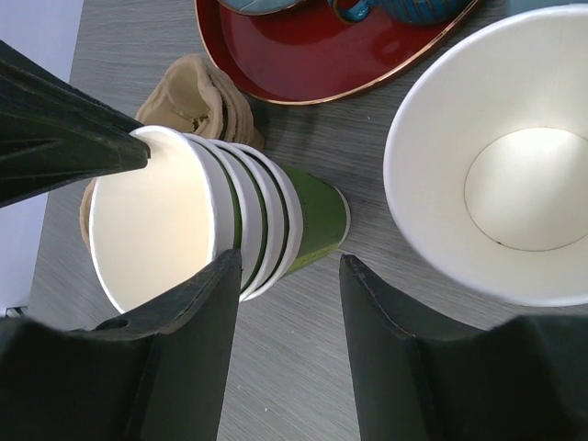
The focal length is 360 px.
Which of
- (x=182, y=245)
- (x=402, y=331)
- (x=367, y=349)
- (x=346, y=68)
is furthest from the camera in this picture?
(x=346, y=68)

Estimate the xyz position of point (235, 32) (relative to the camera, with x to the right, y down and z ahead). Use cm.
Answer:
(-6.0, -18.7, 35.6)

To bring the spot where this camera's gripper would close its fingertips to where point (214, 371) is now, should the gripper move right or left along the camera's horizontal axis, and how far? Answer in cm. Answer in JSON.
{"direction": "left", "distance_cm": 2.1}

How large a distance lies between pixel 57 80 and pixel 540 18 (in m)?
0.169

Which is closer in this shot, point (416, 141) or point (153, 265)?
point (416, 141)

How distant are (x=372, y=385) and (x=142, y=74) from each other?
472 mm

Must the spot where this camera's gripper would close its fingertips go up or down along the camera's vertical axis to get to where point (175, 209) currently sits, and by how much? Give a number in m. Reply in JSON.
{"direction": "up", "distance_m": 0.023}

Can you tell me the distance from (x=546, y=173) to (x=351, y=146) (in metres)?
0.141

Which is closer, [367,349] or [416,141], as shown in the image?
[367,349]

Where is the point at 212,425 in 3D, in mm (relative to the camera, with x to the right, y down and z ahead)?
(-24, 59, 103)

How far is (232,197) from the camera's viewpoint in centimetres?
14.7

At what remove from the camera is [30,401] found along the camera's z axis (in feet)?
0.122

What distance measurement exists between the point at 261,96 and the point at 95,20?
390 mm

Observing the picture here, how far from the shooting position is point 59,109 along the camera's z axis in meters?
0.134

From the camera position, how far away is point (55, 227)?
0.565m

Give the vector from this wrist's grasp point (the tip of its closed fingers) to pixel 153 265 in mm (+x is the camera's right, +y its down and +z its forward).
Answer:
(-70, 6, 35)

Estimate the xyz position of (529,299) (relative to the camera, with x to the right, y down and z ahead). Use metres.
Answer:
(0.068, 0.023, 0.104)

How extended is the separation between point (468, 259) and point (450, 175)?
0.053 metres

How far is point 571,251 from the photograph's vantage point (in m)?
0.156

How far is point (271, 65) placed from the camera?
0.328 meters

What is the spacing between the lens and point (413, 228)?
12.6 centimetres

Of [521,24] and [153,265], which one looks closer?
[521,24]

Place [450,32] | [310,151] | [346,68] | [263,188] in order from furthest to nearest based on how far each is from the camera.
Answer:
1. [310,151]
2. [346,68]
3. [450,32]
4. [263,188]

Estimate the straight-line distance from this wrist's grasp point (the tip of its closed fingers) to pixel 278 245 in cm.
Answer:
2.1

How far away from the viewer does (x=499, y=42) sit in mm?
116

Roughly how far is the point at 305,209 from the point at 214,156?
0.212 feet

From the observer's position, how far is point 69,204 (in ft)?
1.780
